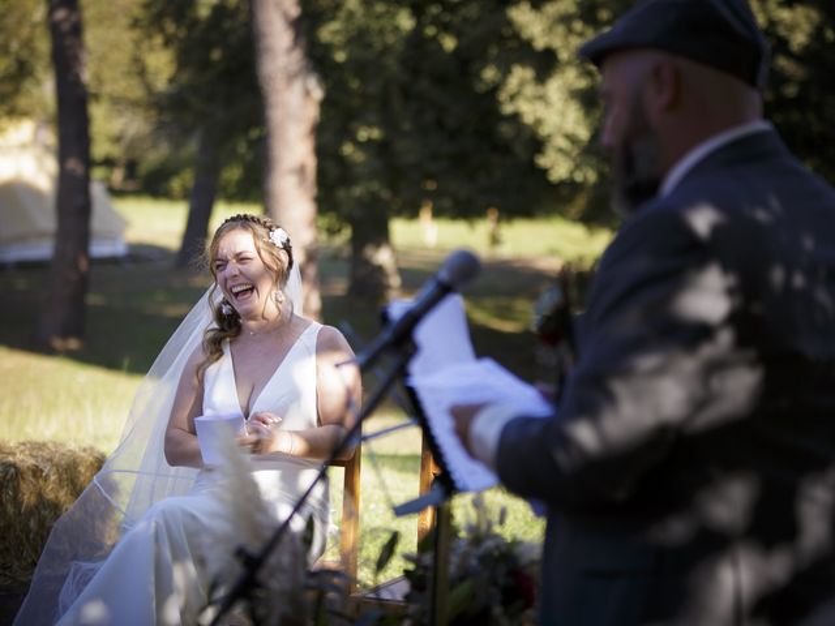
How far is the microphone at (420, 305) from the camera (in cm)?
244.3
